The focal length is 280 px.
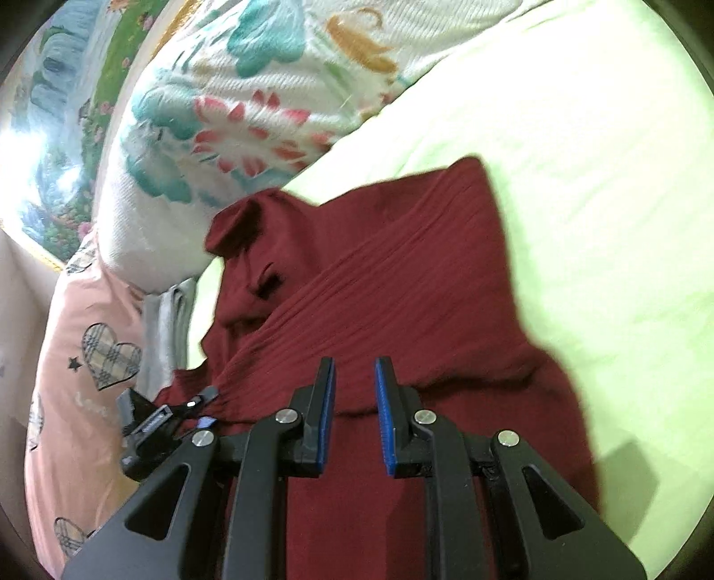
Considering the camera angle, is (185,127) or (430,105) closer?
(430,105)

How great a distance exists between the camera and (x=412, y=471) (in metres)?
0.066

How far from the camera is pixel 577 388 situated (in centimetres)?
9.5

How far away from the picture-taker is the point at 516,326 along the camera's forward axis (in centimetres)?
12.7

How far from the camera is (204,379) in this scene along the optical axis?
1.295 feet

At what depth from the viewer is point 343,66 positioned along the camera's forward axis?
0.286 metres

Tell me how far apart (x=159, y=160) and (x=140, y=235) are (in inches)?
8.88

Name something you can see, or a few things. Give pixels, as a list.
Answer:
- bed [580,179]

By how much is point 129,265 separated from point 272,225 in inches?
21.67

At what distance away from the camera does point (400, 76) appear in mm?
293

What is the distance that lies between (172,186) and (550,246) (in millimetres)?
564

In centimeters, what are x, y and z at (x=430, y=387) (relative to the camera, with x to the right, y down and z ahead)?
(4.6, 5.6, 15.4)

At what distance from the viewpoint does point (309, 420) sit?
0.081 metres

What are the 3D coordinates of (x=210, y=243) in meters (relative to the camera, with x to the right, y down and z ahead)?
(-0.258, -0.092, 0.444)

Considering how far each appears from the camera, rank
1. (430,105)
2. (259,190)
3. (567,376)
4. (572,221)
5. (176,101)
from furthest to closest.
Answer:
(259,190)
(176,101)
(430,105)
(572,221)
(567,376)

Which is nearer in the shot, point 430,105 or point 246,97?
point 430,105

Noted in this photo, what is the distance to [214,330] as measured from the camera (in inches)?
15.27

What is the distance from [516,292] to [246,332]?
1.071ft
